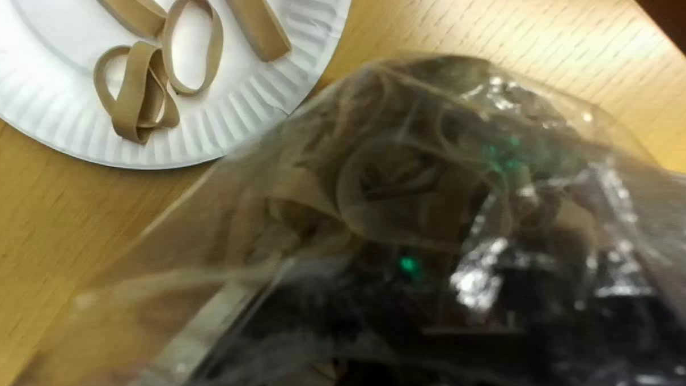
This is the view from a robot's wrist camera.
distance from camera to the surface at x=632, y=67 ... 247 mm
the surface at x=279, y=13 camera distance ... 222 mm
measured depth of the surface at x=186, y=174 ... 252 mm
the surface at x=189, y=69 z distance from camera ... 232 mm
depth reading for the surface at x=178, y=52 ... 229 mm
camera depth of the surface at x=59, y=223 ... 257 mm
the surface at x=123, y=164 z distance from camera ... 237 mm
measured distance the surface at x=186, y=174 to the surface at x=632, y=67 ... 274 mm
